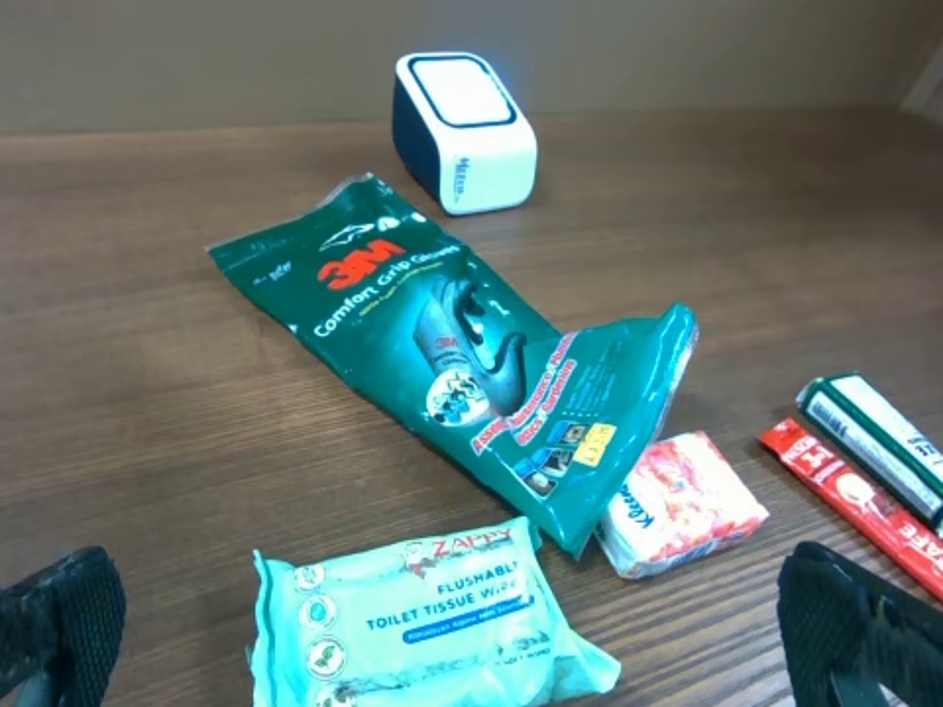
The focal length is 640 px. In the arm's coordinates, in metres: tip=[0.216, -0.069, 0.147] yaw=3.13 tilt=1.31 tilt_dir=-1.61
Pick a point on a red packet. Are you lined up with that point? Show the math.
Red packet: pixel (869, 509)
Where the gripper would land if lowered straight down: below the picture
Error right in the picture ≈ 0.231 m
Error up in the picture ≈ 0.141 m
Picture right, in the arm's axes = (cos(yaw), sin(yaw)) = (cos(3.13), sin(3.13)) = (-1.000, 0.012)
Picture up, in the arm's axes = (-sin(yaw), cos(yaw)) = (-0.012, -1.000)
Move = error right × picture right + error up × picture up = 0.231 × (-1.000, 0.012) + 0.141 × (-0.012, -1.000) = (-0.233, -0.138) m
Goal = tip + move = (0.216, -0.069) + (-0.233, -0.138) = (-0.017, -0.207) m
Length of the move = √((-0.233)² + (-0.138)²) = 0.271 m
Lined up (within 0.02 m)? 0.271 ≥ 0.02, so no
